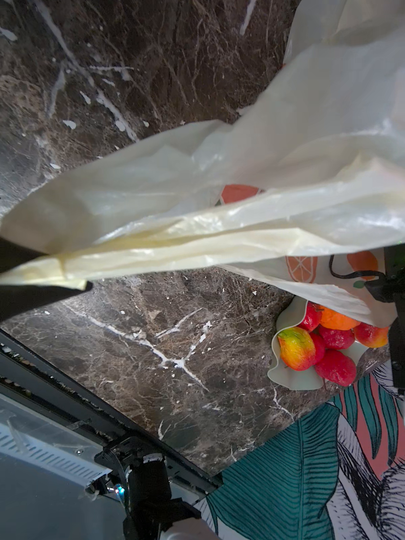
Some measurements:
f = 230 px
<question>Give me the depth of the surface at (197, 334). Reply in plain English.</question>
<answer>About 32.9 centimetres.</answer>
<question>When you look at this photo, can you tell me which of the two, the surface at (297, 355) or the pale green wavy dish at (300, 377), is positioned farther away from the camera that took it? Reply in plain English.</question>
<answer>The pale green wavy dish at (300, 377) sits farther back.</answer>
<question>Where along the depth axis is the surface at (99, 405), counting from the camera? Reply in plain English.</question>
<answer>Depth: 32.5 centimetres.</answer>
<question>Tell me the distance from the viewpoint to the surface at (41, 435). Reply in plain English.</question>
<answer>I'd say 30.5 centimetres.</answer>
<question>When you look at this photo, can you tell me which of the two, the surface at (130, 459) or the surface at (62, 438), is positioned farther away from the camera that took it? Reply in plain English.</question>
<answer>I'd go with the surface at (130, 459).</answer>
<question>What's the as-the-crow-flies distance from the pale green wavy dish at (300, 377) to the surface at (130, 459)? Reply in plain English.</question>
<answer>It's about 30.0 centimetres.</answer>
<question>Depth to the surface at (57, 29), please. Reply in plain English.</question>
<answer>Maybe 16.8 centimetres.</answer>
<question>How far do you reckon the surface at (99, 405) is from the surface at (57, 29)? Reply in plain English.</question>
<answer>Straight line: 39.9 centimetres.</answer>
